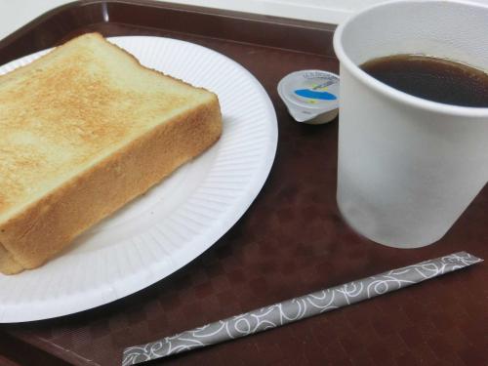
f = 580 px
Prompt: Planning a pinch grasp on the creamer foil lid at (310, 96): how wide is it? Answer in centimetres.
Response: Something like 3.8 cm.

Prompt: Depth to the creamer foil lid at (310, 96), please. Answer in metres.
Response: About 0.347 m.

